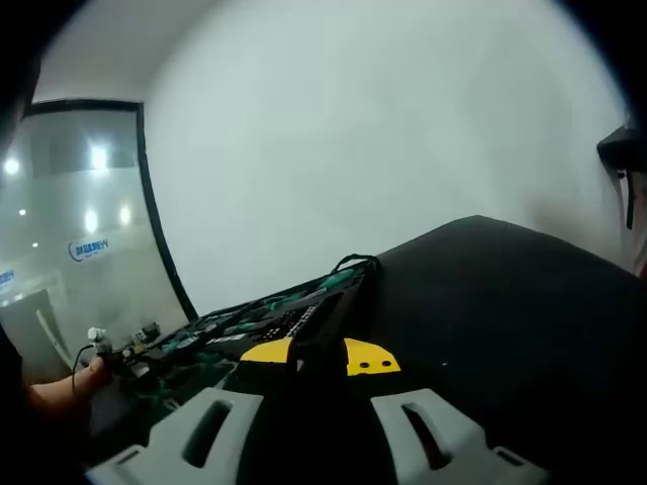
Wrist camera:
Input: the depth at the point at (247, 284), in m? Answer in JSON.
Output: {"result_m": 0.749}
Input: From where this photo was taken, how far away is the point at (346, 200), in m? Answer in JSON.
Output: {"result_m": 0.555}
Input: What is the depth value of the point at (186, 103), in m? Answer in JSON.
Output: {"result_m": 0.709}
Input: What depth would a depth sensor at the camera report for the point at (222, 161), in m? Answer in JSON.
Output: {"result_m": 0.679}
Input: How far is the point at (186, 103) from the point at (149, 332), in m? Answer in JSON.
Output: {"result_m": 1.125}
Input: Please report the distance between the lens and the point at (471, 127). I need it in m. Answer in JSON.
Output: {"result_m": 0.386}
